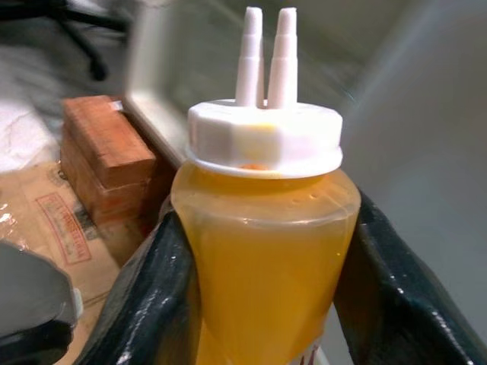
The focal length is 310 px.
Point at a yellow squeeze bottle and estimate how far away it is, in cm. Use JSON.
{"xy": [266, 204], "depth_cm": 6.1}
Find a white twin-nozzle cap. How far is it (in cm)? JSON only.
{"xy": [246, 136], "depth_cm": 5.8}
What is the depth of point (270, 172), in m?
0.060
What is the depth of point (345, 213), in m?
0.065
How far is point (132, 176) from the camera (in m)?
0.596
